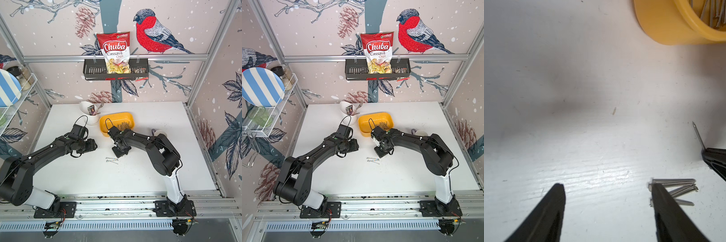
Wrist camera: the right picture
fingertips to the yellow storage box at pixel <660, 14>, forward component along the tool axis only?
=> roughly 0.077 m
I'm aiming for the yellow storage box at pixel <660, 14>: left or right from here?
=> right
